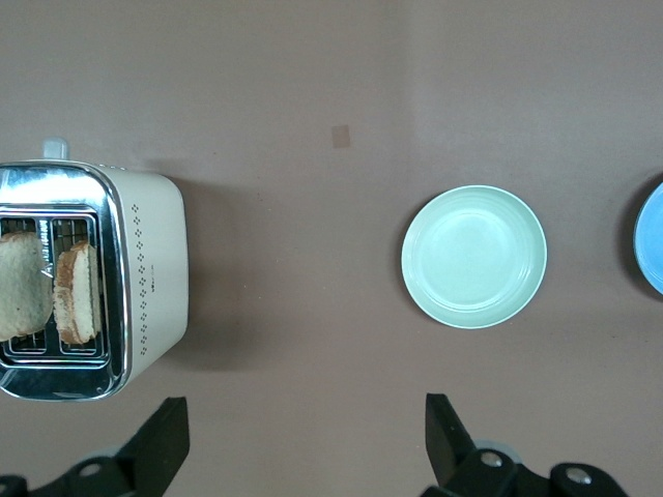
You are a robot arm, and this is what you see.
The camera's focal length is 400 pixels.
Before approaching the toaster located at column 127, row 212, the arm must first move 20.2 centimetres left and 8.2 centimetres up.
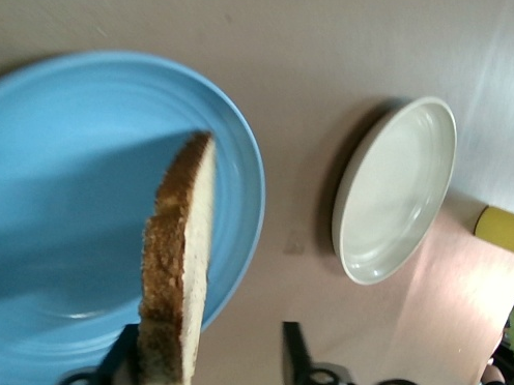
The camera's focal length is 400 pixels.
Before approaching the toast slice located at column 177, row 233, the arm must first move 1.1 centimetres left and 5.0 centimetres up.
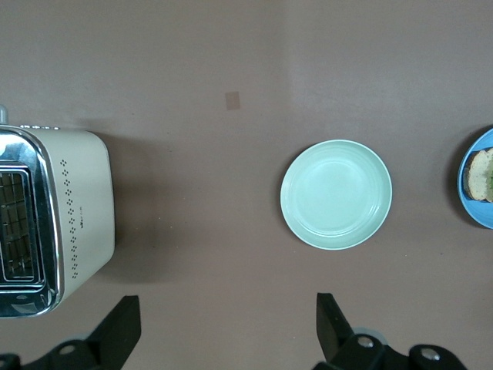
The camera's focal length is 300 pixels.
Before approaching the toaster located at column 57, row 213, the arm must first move 23.2 centimetres left and 1.1 centimetres up.
